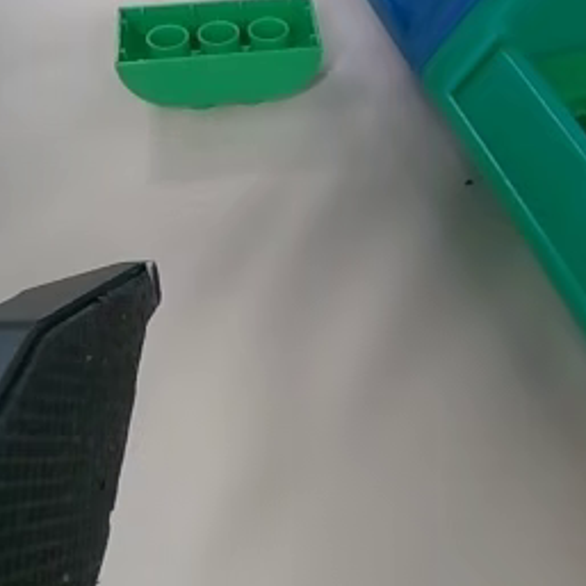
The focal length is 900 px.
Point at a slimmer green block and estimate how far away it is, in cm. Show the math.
Pixel: (226, 51)
Edges: (116, 61), (319, 47)
Size in pixels = √((319 - 116)² + (61 - 47)²) = 203 px
Real size ≈ 6.2 cm
Depth = focal length · real size / size in pixels = 900 · 6.2 / 203 = 27.5 cm
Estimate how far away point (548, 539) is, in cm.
20.1
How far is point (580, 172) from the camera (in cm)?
22.5
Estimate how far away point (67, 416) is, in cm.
7.6
